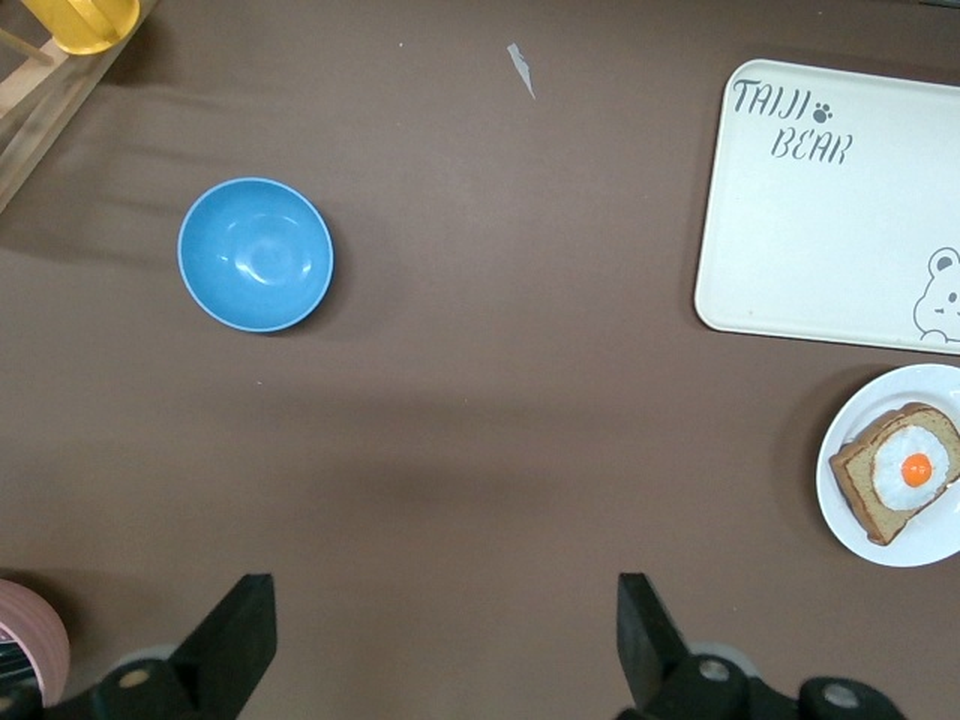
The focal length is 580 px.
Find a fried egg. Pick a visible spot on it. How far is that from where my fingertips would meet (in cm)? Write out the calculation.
Where the fingertips would meet: pixel (448, 586), depth ≈ 16.4 cm
Fried egg: pixel (911, 461), depth ≈ 59.8 cm
Ahead = object depth - fingertip depth = 59.8 - 16.4 = 43.4 cm
Right of the fingertips ≈ 45.3 cm
Down from the fingertips ≈ 3.6 cm
Distance = sqrt(ahead^2 + right^2 + down^2) = sqrt(43.4^2 + 45.3^2 + 3.6^2) = 62.8 cm
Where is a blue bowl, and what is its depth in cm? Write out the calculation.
Location: (255, 248)
Edges: (179, 255), (332, 255)
Span in pixels = 332 - 179 = 153 px
Physical span ≈ 13.3 cm
Distance = focal length * physical span / span in pixels = 580 * 13.3 / 153 = 50.4 cm
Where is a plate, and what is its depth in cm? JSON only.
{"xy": [927, 539], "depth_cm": 63.0}
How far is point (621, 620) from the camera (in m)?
0.144
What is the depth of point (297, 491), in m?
0.597
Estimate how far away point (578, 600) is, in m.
0.636
